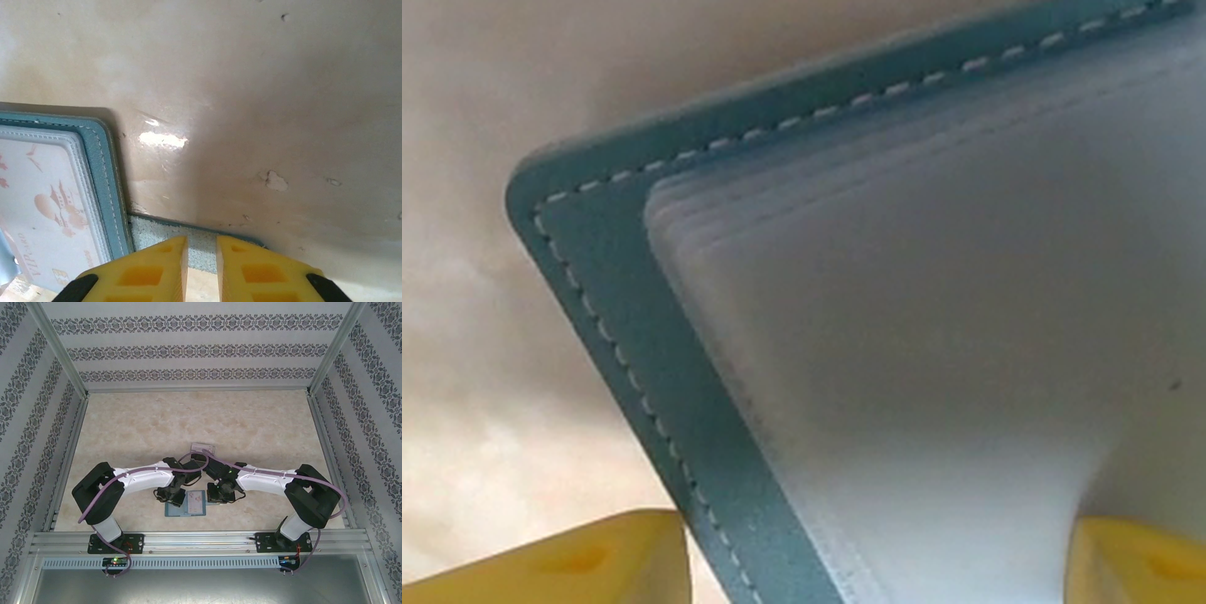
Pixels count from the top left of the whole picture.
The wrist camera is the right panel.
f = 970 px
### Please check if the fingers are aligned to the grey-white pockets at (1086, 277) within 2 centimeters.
no

